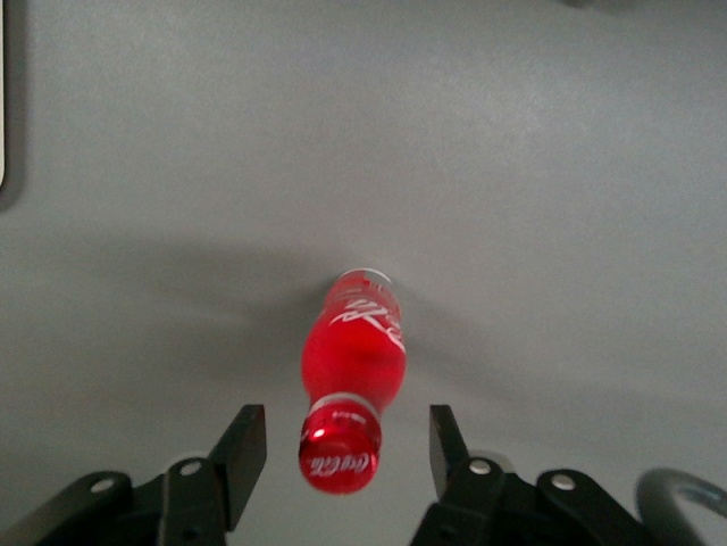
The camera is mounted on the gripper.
Which sits in front relative to the camera, pixel [695, 38] or pixel [519, 526]? Reply in plain English. Pixel [519, 526] is in front.
Pixel [261, 69]: more than 14 cm from the lens or not? Yep
Pixel [519, 526] from pixel [575, 77], distance? (Unit: cm) Reply in plain English. About 28.6 cm.
